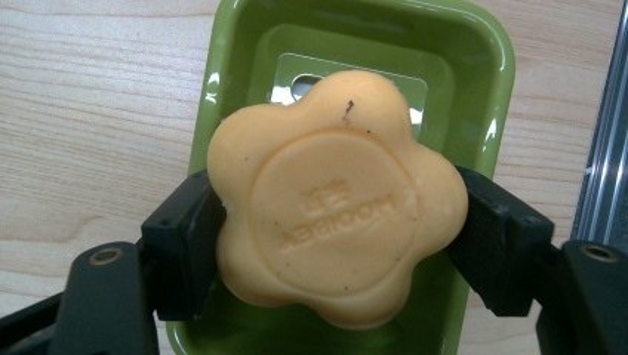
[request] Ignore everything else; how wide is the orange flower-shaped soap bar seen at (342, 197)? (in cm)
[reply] Around 5.7 cm across.
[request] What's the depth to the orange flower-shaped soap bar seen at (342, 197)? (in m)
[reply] About 0.067 m from the camera.
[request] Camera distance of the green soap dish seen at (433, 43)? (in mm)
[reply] The green soap dish seen at (433, 43) sits about 115 mm away.
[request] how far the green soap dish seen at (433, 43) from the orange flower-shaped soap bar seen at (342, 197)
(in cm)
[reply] Roughly 7.9 cm.
